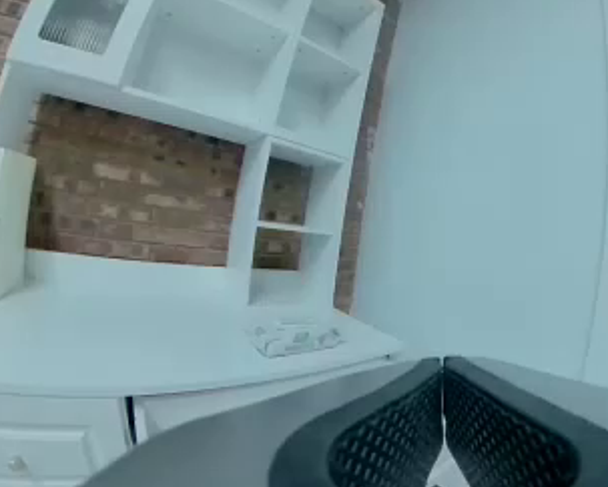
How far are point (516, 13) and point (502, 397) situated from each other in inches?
50.84

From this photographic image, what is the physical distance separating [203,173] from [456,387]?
1123mm

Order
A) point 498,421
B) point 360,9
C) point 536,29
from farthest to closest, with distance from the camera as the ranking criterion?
point 360,9 → point 536,29 → point 498,421

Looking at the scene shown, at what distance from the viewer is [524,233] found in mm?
719

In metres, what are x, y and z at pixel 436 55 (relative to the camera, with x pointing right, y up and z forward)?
(0.506, 0.821, 1.071)

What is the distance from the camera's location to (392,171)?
125.5 cm

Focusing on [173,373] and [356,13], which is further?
[356,13]

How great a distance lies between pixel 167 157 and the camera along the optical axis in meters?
1.035

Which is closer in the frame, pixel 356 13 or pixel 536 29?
pixel 536 29

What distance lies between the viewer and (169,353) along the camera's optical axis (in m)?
0.594

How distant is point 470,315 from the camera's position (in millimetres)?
876

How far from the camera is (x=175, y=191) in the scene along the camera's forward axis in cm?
106.6

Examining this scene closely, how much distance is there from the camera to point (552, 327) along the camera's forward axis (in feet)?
2.061

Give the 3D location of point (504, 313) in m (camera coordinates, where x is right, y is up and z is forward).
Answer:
(0.584, -0.232, 0.768)

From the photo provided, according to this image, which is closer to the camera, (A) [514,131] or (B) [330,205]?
(A) [514,131]

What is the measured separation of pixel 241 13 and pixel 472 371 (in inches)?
39.52

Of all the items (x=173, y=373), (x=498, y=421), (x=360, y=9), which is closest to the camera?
(x=498, y=421)

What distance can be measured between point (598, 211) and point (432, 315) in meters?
0.674

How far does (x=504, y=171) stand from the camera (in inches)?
30.84

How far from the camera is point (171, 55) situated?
3.001ft

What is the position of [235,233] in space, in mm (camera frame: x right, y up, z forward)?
(-217, 30, 1024)

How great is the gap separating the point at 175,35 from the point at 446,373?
3.853 ft

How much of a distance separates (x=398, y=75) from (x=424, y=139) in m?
0.427
